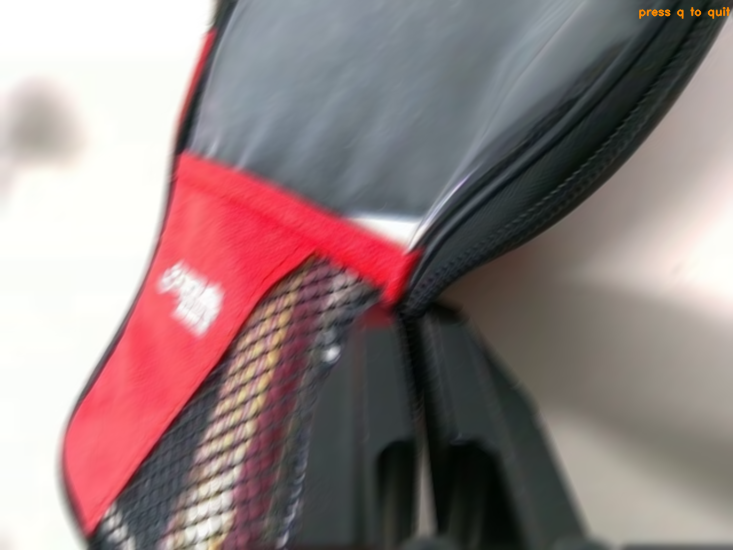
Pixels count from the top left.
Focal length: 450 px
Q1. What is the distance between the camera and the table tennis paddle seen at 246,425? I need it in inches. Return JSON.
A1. {"estimate_in": 4.5}

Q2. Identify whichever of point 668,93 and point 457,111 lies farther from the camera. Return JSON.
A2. {"estimate": "point 457,111"}

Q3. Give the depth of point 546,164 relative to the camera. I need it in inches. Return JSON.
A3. {"estimate_in": 3.0}

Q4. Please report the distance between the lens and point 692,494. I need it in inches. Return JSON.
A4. {"estimate_in": 3.6}

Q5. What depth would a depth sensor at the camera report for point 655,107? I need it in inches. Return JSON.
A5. {"estimate_in": 2.9}

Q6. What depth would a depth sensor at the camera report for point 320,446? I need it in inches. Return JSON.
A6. {"estimate_in": 2.4}

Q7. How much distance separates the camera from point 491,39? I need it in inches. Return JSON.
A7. {"estimate_in": 4.1}

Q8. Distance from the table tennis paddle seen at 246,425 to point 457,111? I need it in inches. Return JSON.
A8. {"estimate_in": 3.7}

